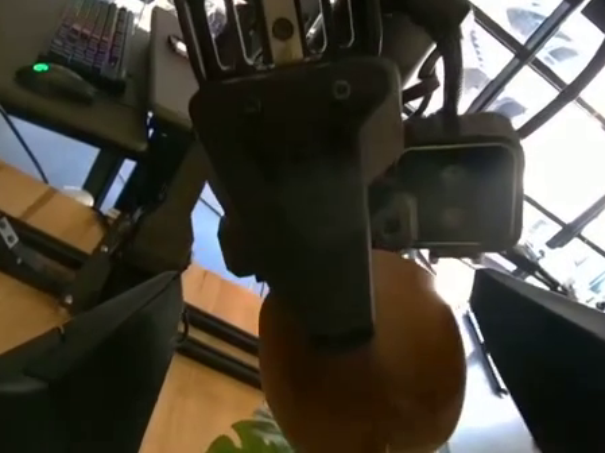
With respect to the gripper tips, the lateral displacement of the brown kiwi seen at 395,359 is 0.01 m right.
